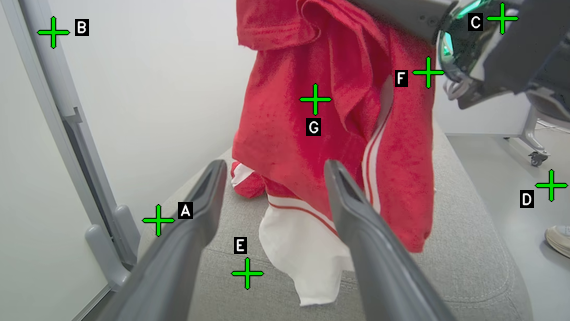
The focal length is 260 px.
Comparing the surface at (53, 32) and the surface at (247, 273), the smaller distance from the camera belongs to the surface at (247, 273).
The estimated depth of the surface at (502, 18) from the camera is 4 inches.
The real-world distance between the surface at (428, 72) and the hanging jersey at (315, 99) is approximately 3 inches.
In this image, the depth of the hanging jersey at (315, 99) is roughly 8 inches.
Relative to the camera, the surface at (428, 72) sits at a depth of 6 inches.
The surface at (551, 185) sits 42 inches from the camera.
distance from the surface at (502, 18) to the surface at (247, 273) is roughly 13 inches
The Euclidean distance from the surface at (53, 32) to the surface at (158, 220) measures 17 inches.
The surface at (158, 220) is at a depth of 17 inches.
